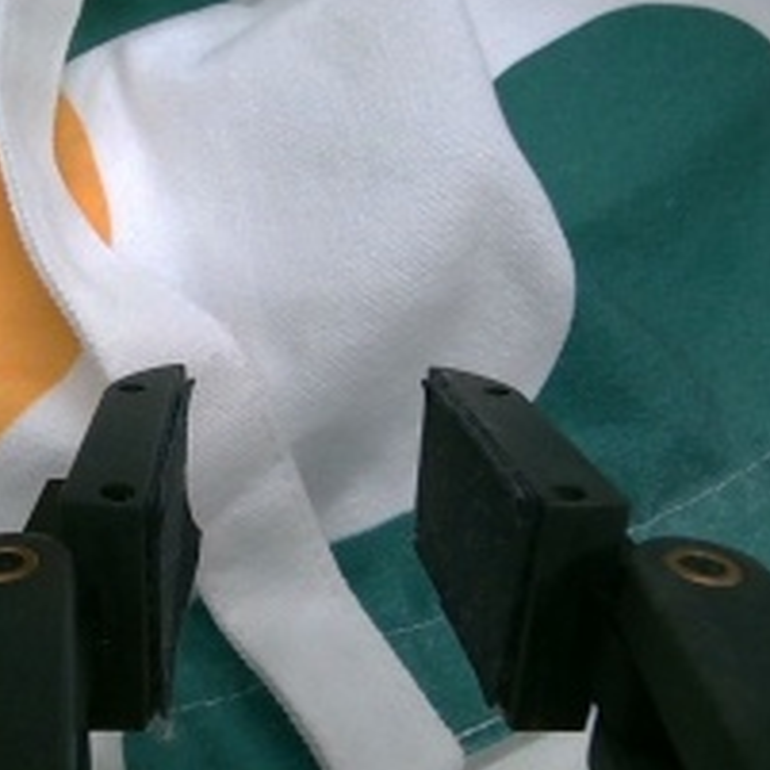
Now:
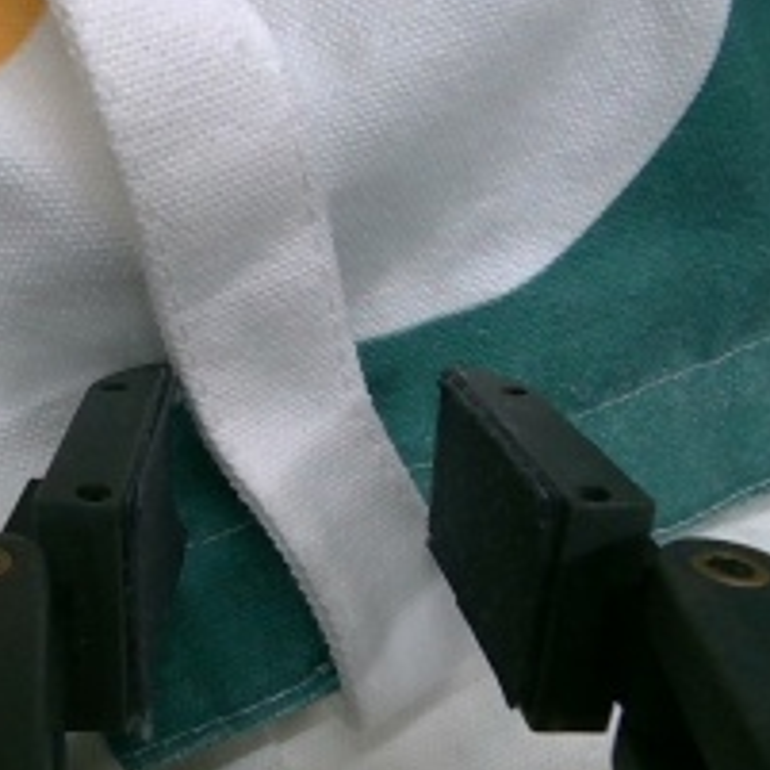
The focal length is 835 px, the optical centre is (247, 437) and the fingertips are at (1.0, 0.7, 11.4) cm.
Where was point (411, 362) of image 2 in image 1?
[384, 552]
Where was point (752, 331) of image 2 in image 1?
[675, 496]
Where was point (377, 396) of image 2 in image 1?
[353, 578]
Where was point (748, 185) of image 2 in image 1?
[630, 391]
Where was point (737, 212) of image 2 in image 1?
[628, 410]
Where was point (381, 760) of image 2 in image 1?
out of view
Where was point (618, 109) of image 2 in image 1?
[510, 351]
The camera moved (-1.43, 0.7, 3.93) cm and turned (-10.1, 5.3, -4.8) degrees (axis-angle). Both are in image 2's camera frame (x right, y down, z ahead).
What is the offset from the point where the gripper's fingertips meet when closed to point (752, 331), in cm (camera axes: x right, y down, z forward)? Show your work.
In image 1: (675, 496)
Lens distortion: small
Corrected for the turn = (675, 496) rotated by (10.1, -5.3, 4.8) degrees = (581, 380)
Parallax in x = 581 − 752 = -171 px
Pixels from centre = 581 − 247 = 334 px
Depth = (focal length × move right − pixels from centre × move ahead) ÷ parallax = (835 × (-1.43) − 334 × 3.93) ÷ (-171) = (-1194.05 − 1312.62) ÷ (-171) = -2506.67 ÷ (-171) = 14.7 cm
Right of the camera = (x − centre x) × depth ÷ focal length = (752 − 247) × 14.7 ÷ 835 = 8.9 cm
Down from the camera = (y − centre y) × depth ÷ focal length = (331 − 437) × 14.7 ÷ 835 = -1.9 cm
From the fingertips = (right, down, depth) − fingertips = (8.9, -1.9, 14.7) − (1.0, 0.7, 11.4) = (7.9, -2.6, 3.3) cm
Between the fingers? no
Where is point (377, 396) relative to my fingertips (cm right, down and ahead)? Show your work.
In image 1: (353, 578)
Lens distortion: small
Corrected for the turn = (353, 578) rotated by (10.1, -5.3, 4.8) degrees = (268, 434)
Parallax in x = 268 − 377 = -109 px
Pixels from centre = 268 − 247 = 21 px
Depth = (focal length × move right − pixels from centre × move ahead) ÷ parallax = (835 × (-1.43) − 21 × 3.93) ÷ (-109) = (-1194.05 − 82.53) ÷ (-109) = -1276.58 ÷ (-109) = 11.7 cm
Right of the camera = (x − centre x) × depth ÷ focal length = (377 − 247) × 11.7 ÷ 835 = 1.8 cm
Down from the camera = (y − centre y) × depth ÷ focal length = (396 − 437) × 11.7 ÷ 835 = -0.6 cm
From the fingertips = (right, down, depth) − fingertips = (1.8, -0.6, 11.7) − (1.0, 0.7, 11.4) = (0.8, -1.3, 0.3) cm
Between the fingers? maybe
